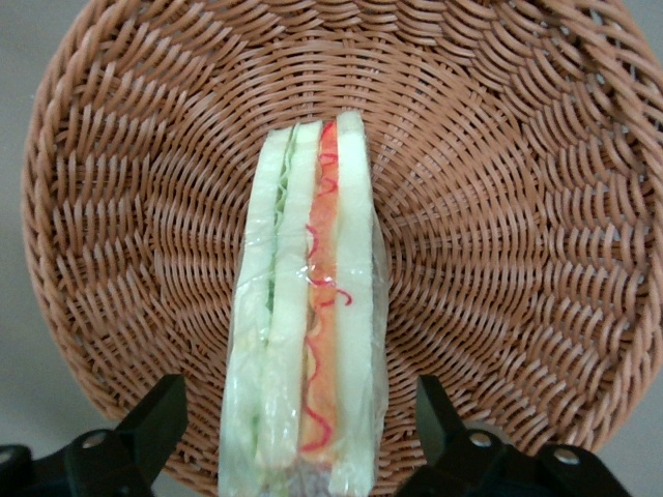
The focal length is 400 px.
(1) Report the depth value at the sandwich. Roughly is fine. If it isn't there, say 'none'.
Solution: 0.13 m.
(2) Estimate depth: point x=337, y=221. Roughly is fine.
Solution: 0.15 m.
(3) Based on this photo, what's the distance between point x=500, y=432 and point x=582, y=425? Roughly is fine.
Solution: 0.04 m.
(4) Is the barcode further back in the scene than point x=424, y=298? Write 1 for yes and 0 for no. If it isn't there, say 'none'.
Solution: none
